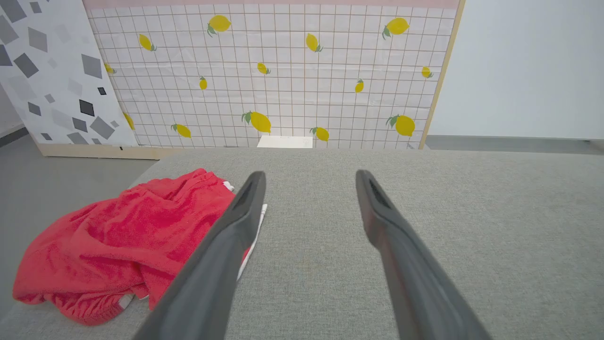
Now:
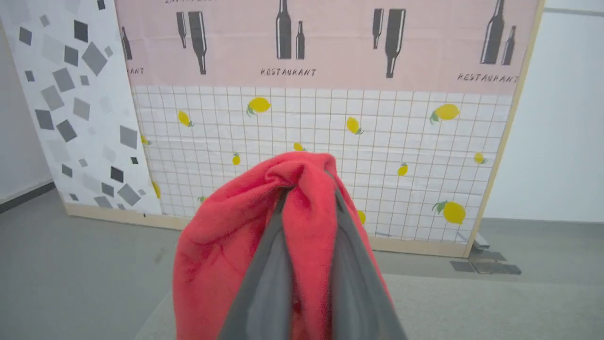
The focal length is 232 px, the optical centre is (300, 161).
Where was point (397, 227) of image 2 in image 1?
[356, 142]
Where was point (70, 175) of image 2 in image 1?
[38, 114]
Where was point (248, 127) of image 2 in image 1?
[211, 48]
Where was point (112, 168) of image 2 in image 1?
[80, 101]
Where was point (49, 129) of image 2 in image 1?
[7, 65]
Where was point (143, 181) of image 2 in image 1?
[114, 112]
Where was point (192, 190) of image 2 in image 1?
[164, 118]
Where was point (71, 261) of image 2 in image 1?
[56, 192]
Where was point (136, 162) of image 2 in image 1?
[104, 93]
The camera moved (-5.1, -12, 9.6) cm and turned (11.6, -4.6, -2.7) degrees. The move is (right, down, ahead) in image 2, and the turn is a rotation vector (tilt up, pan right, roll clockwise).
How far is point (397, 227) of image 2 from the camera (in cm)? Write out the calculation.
In image 1: (356, 142)
Lens distortion: small
With the camera's turn undone = (356, 142) rotated by (-11.6, 4.6, 2.7) degrees = (376, 192)
Shift in y = 192 - 227 = -35 px
Pixels from centre = 192 - 161 = 31 px
Depth = (focal length * move down - pixels from centre * move ahead) / shift = (232 * (-12) - 31 * 9.6) / (-35) = (-2784 - 297.6) / (-35) = -3081.6 / (-35) = 88.0 cm
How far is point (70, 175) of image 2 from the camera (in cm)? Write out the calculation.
In image 1: (38, 114)
Lens distortion: too large to triangulate
Estimated depth: about 101.4 cm
